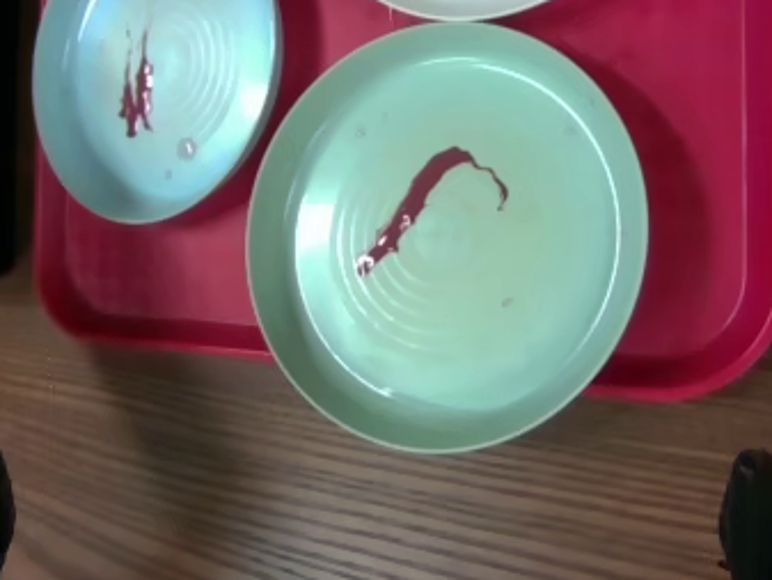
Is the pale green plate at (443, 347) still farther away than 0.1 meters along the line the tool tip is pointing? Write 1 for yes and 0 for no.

1

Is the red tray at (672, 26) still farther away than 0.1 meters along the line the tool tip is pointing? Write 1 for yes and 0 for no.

1

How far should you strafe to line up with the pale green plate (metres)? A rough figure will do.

0.03 meters right, more or less.

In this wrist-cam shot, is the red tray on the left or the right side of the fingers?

The answer is right.

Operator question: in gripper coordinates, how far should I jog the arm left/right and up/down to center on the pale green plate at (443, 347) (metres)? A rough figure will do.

Move 0.03 meters right and 0.12 meters down.

